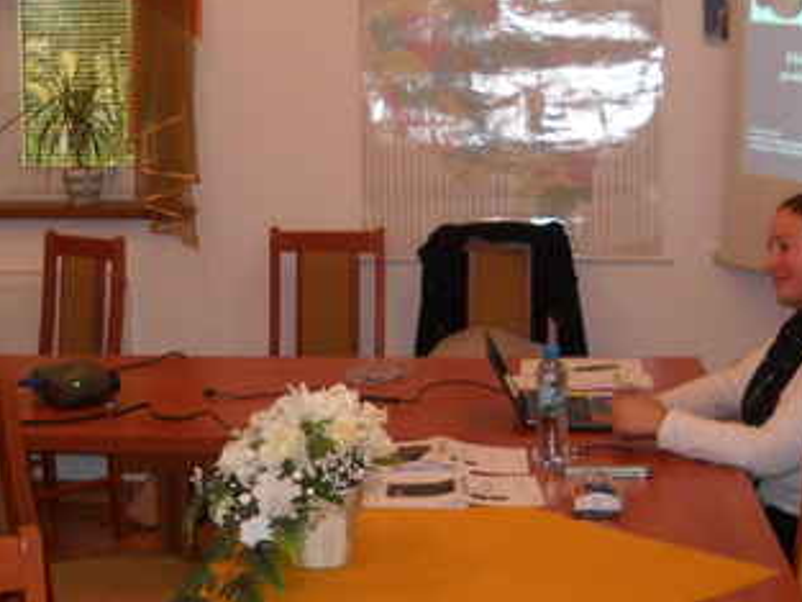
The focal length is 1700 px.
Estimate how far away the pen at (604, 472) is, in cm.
329.0
